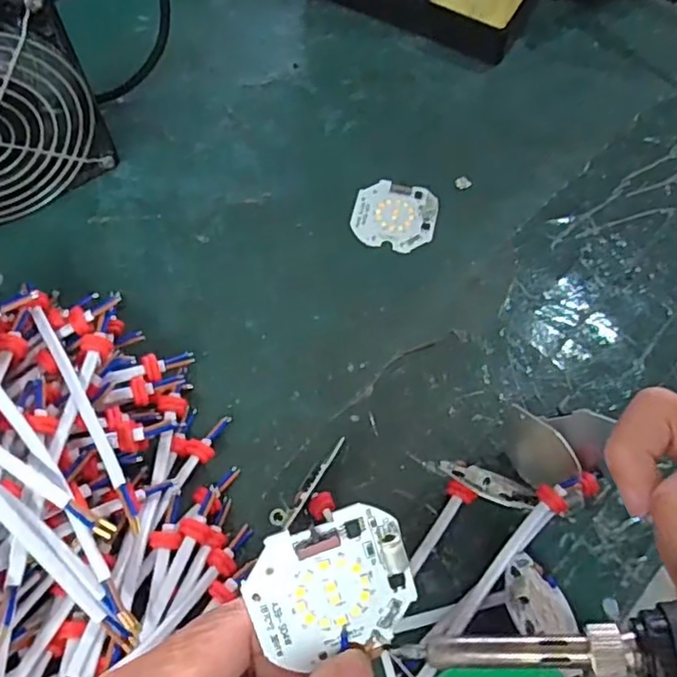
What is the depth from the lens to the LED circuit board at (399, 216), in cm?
36.6
